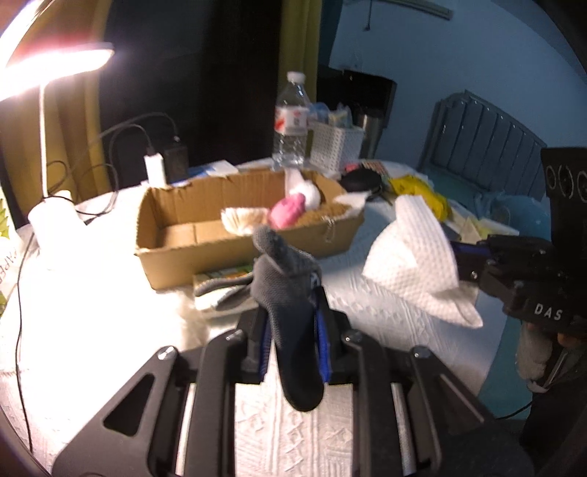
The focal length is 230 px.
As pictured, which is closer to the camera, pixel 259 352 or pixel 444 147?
pixel 259 352

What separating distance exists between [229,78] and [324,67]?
944 mm

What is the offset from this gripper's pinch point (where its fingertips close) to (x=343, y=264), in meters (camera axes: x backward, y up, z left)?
(-0.157, -0.001, -0.068)

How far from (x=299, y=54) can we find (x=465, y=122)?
1640mm

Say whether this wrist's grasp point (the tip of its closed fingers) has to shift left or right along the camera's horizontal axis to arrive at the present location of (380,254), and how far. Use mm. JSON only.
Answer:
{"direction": "right", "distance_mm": 68}

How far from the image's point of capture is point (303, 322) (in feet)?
0.319

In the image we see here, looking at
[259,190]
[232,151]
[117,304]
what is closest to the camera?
[117,304]

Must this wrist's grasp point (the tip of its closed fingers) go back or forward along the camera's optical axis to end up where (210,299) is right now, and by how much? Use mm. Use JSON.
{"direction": "forward", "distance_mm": 62}

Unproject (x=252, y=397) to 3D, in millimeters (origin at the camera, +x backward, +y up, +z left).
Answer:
(-149, -132, 32)

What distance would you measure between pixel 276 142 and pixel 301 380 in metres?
0.411

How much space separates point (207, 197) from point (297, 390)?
0.273 m

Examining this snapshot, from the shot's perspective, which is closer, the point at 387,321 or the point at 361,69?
the point at 387,321

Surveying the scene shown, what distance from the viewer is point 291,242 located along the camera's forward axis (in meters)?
0.239

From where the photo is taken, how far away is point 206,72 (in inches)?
24.47

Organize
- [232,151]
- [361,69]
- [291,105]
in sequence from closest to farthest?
[291,105]
[232,151]
[361,69]

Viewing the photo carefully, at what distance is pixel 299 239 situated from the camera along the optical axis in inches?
9.43

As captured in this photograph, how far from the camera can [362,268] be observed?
0.286 meters

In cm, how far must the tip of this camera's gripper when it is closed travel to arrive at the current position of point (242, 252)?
10.4

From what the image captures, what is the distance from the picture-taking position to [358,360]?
67 millimetres

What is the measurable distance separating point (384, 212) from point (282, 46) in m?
0.859

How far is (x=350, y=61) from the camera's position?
149.8 cm

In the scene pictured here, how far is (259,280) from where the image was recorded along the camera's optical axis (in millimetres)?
96

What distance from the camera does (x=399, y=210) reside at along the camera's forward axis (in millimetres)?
168

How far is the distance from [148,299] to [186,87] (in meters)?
0.751

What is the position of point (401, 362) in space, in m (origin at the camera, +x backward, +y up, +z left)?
(-0.065, -0.045, -0.039)

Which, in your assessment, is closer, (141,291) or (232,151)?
(141,291)

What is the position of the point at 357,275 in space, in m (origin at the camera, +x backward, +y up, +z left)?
(-0.276, -0.048, -0.083)
